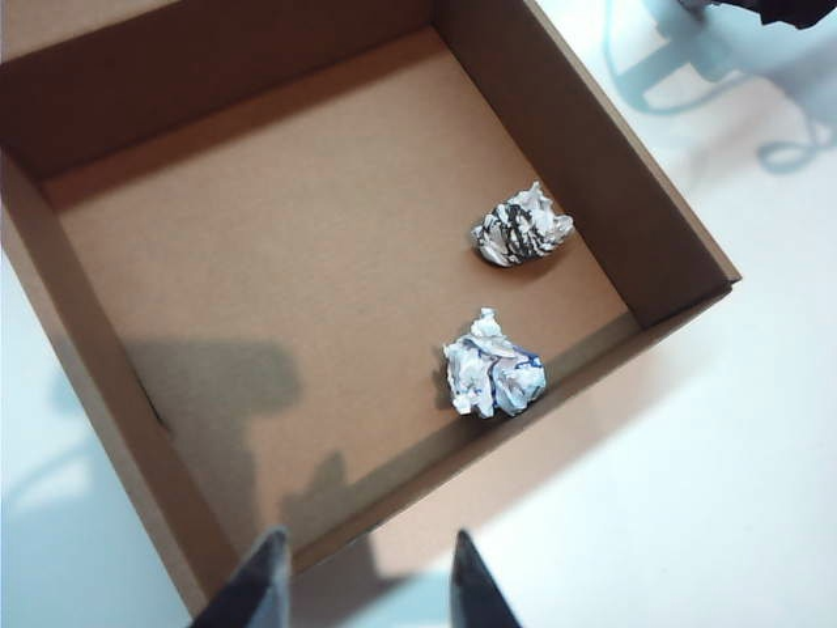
How far should the hand move laterally to line up with the box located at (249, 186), in inches? 2.8 inches to the left.
how much further forward from the fingertips to the box
Measure in inches. 7.5 inches.
Give the vertical distance between the gripper's pointing direction and the box in the hand-mounted camera view. Measure in inches. 0.1 inches up.
